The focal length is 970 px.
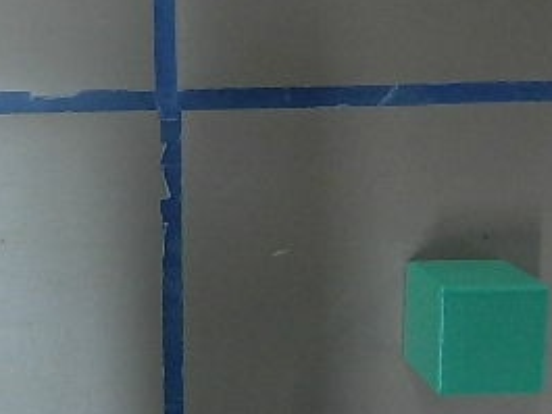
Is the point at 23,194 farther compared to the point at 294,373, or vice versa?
the point at 294,373

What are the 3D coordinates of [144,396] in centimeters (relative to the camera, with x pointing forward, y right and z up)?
(46.6, -6.3, -9.1)

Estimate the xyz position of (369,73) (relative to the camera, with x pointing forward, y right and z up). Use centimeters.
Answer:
(45.6, 4.3, 6.2)

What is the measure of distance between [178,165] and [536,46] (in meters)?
0.18

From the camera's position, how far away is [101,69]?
1.420ft

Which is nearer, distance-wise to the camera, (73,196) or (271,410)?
(73,196)

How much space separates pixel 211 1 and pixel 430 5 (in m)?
0.10

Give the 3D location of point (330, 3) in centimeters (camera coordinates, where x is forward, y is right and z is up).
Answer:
(44.6, 2.5, 9.4)

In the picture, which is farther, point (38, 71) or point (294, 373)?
point (294, 373)

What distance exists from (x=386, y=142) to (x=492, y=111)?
0.05 m

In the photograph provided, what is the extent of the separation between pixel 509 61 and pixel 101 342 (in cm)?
23.4

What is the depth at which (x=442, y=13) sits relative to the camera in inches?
17.98

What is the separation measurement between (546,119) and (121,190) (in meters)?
0.20

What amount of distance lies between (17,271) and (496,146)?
0.768ft

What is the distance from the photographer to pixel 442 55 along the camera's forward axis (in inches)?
18.12

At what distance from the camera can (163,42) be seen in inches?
17.16

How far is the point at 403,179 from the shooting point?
1.536ft

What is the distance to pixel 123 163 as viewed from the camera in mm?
443

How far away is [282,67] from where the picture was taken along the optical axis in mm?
448

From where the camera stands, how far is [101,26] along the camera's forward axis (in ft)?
1.41

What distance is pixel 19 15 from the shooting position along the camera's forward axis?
422 mm
